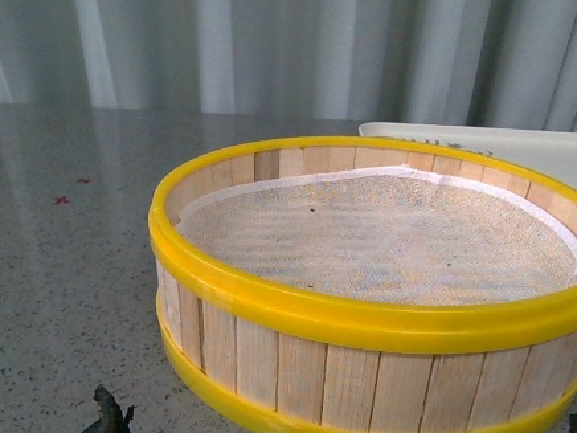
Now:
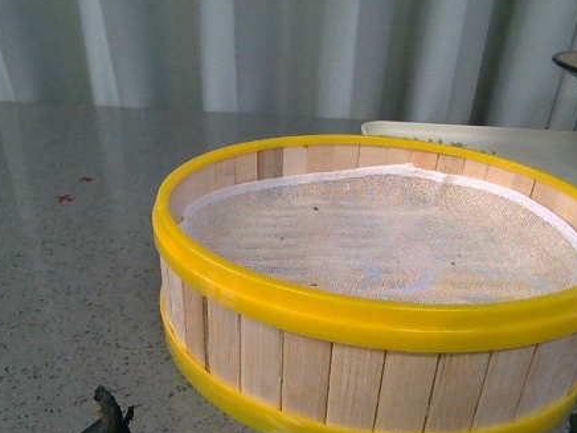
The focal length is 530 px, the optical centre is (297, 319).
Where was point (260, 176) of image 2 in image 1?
[256, 178]
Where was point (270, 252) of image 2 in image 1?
[266, 253]
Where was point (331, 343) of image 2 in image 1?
[326, 345]
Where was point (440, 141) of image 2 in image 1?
[437, 142]
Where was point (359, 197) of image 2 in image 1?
[355, 199]
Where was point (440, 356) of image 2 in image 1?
[434, 358]
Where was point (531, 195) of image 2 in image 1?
[526, 196]
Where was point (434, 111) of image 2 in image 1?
[432, 112]
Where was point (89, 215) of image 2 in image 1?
[86, 216]
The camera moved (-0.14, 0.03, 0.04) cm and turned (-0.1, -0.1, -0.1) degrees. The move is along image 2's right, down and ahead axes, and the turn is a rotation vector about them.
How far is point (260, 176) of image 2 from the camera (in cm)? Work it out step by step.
Same point in image 1: (256, 178)
Lens distortion: small
Without the rotation = (256, 178) rotated by (0.1, 0.1, 0.1) degrees = (257, 177)
Shift in x = 257 − 260 = -3 px, too small to triangulate
Depth by eye ≈ 33.3 cm
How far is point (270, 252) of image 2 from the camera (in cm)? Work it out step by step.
Same point in image 1: (266, 253)
Lens distortion: small
Without the rotation = (266, 253) rotated by (0.1, 0.1, 0.1) degrees = (267, 252)
Shift in x = 267 − 270 = -3 px, too small to triangulate
Depth by eye ≈ 28.3 cm
